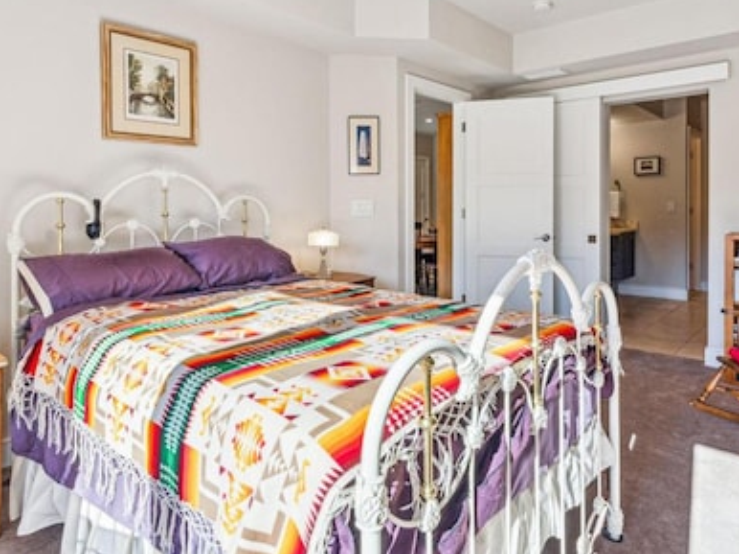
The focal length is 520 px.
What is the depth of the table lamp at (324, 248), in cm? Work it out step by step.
Endpoints: (324, 227), (324, 278)
Physical size ≈ 35.1 cm
Size in the image = 278 - 227 = 51 px
Depth = focal length · physical size / size in the image = 520 · 35.1 / 51 = 357.9 cm
